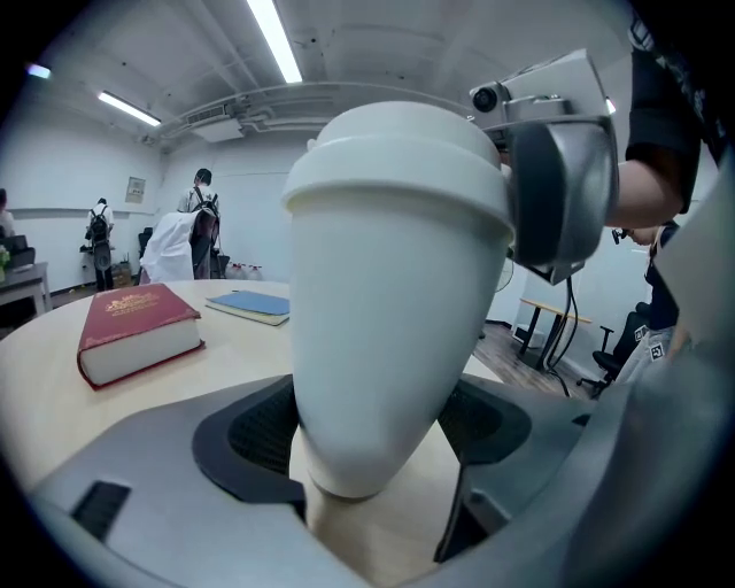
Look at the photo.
The point at (221, 263) and the point at (496, 327) differ in depth, and the closer of them is the point at (221, 263).
From the lens, the point at (230, 234) is about 8 ft away.
The point at (415, 369) and the point at (221, 263) are 11 ft apart.
The photo places the point at (271, 144) at a depth of 8 ft.
From the lens, the point at (286, 278) is about 9 ft away.
The range from the camera to the point at (240, 183) is 8 ft.
